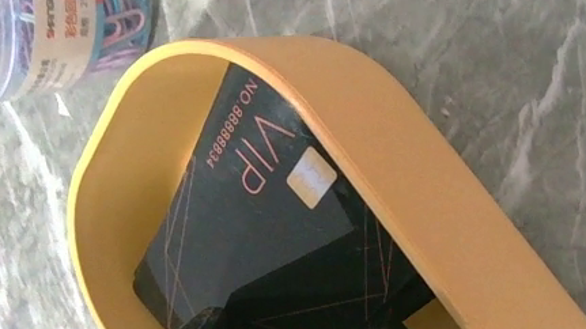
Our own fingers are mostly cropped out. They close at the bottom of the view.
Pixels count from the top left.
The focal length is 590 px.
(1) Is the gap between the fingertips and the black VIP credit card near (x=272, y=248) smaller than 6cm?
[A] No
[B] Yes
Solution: [B]
